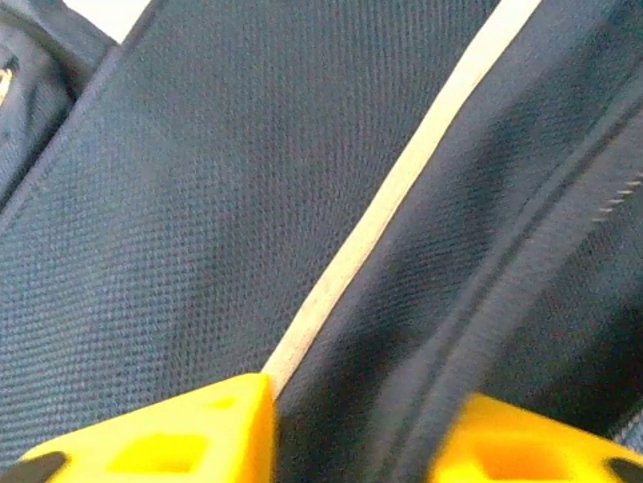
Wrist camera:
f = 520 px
* **depth to the spot at pixel (202, 372):** 116 mm
* **closer: the spot at pixel (487, 340) or the spot at pixel (339, 24):** The spot at pixel (487, 340)
* **camera-to-spot at pixel (426, 383) distance:** 66 mm
* **distance the spot at pixel (487, 340) to the spot at pixel (190, 271):** 74 mm
